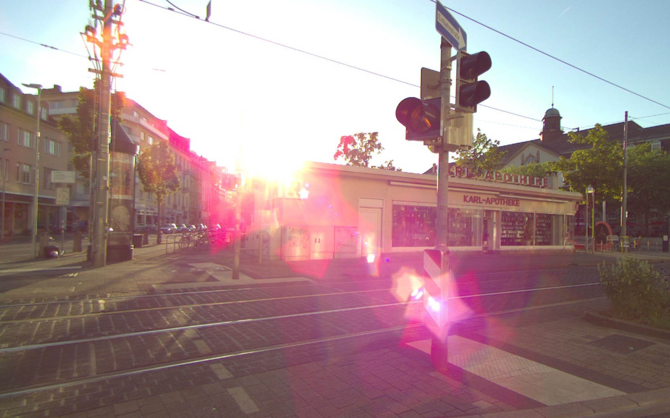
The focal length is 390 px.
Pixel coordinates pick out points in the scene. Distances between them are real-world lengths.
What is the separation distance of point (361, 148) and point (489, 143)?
12.2 metres

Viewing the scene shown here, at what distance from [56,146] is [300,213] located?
40.0 metres

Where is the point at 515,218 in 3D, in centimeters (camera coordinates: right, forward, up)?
(3152, 6683, -155)

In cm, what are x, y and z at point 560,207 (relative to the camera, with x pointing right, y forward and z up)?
(1550, 2621, 11)

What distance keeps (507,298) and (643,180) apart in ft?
179

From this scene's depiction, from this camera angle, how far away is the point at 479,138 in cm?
3356

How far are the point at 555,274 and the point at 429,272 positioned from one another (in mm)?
10570

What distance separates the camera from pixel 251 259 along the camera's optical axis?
15.1 metres

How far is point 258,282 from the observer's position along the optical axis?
9.65 metres

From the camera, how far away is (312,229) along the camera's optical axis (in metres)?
16.3

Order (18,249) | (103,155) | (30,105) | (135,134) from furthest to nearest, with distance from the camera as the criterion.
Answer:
(135,134), (30,105), (18,249), (103,155)

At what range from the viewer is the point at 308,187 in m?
16.7

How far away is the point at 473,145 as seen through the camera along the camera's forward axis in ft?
115

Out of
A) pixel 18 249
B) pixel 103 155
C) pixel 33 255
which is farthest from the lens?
pixel 18 249

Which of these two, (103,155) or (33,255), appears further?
(33,255)

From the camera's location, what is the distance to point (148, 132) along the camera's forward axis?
68.8 metres

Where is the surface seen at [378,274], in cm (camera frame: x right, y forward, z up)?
(132, 1163, -190)

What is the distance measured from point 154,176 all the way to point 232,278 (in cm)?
2207

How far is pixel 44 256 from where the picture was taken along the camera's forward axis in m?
15.9

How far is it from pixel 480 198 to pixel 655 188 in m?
42.4

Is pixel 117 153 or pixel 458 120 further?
pixel 117 153

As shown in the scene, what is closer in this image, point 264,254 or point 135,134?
point 264,254

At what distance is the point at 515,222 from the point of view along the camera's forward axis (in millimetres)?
66841
